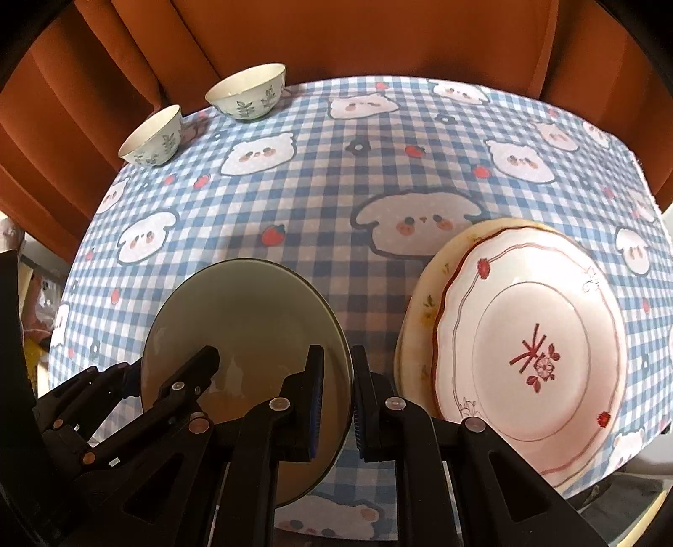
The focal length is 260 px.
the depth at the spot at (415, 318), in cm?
13.9
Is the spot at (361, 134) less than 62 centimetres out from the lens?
yes
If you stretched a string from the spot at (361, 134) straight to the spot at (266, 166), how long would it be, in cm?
11.8
